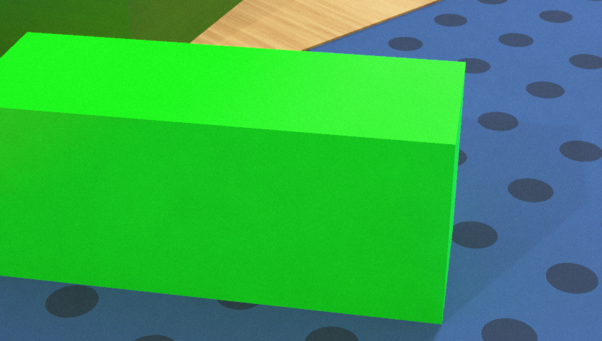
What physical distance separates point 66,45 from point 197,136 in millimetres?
68

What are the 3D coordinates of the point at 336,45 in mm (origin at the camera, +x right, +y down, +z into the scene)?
(16, -55, 453)

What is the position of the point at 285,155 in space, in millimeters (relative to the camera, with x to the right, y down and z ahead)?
(-4, -4, 270)

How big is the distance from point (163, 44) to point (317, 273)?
0.282 ft

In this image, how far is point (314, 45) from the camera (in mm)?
451

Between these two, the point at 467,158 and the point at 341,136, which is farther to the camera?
the point at 467,158

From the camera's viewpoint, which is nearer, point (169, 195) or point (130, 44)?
point (169, 195)

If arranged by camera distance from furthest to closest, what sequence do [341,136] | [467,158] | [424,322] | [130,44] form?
[467,158]
[130,44]
[424,322]
[341,136]

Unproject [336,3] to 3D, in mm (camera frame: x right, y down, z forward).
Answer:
(17, -80, 492)

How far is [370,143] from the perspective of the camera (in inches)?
10.39

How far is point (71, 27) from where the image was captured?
0.42m

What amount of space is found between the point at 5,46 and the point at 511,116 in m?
0.21

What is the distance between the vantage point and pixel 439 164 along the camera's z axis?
26.3 centimetres

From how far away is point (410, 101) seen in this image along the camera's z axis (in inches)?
11.02

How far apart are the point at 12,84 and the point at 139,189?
48mm

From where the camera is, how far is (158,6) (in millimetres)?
423

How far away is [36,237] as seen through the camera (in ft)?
0.99

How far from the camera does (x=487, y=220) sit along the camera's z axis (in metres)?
0.33

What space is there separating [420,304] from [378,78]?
0.07m

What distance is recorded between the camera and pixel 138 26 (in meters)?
0.41

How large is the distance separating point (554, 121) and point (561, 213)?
0.209 feet

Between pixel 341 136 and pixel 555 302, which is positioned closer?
pixel 341 136

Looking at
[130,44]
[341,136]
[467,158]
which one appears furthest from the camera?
[467,158]
